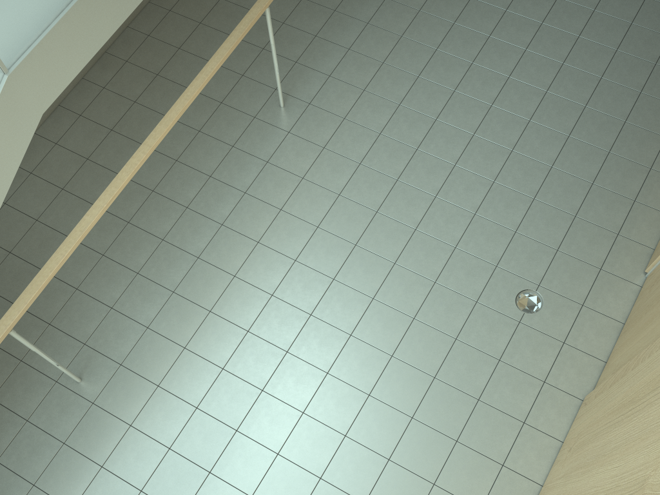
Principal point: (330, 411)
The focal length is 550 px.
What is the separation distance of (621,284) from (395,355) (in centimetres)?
166

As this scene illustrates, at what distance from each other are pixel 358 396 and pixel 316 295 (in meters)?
0.81

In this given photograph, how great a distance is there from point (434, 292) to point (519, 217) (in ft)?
2.91

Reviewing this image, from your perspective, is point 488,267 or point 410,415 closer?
point 410,415

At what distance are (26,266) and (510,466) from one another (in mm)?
3747

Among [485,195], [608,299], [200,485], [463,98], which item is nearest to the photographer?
[200,485]

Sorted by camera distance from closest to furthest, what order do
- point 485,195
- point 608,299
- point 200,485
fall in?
point 200,485, point 608,299, point 485,195

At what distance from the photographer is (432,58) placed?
177 inches

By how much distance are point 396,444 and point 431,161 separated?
7.37ft

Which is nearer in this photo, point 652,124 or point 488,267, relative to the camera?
point 488,267

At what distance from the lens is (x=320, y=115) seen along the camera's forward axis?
437 centimetres

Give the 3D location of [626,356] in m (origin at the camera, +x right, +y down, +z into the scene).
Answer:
(1.75, -0.32, 3.23)

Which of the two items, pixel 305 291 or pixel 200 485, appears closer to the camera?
pixel 200 485

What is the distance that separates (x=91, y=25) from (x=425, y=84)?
270 centimetres

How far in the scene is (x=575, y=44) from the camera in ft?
14.6

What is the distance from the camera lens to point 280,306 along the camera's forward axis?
3.89 m

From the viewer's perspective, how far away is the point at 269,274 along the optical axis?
3.97 metres

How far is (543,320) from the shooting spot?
12.4 ft

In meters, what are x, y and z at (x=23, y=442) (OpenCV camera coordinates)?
(-2.06, 0.21, 3.68)

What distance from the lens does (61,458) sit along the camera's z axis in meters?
3.63

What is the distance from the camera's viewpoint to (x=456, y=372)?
145 inches

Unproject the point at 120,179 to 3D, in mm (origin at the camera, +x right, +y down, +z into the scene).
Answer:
(-1236, -1366, 3226)

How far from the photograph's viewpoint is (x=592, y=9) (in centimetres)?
457
